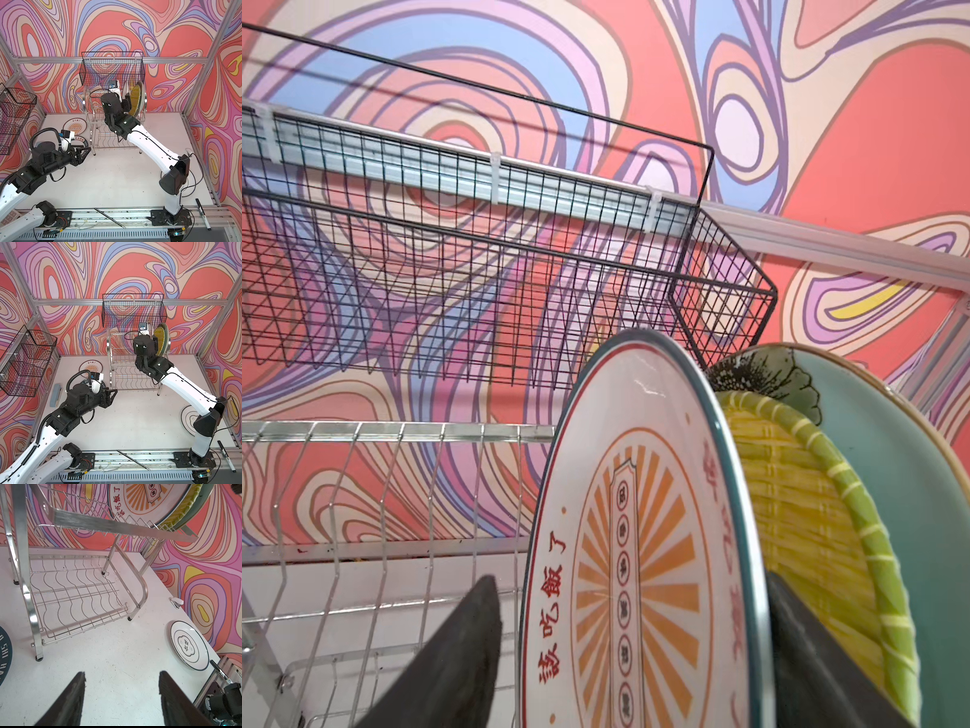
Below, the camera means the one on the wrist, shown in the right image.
**Need the left-right offset of the aqua plate near (913,504) wrt the fingertips. In cm, please. Count right as positive.**
+9.3

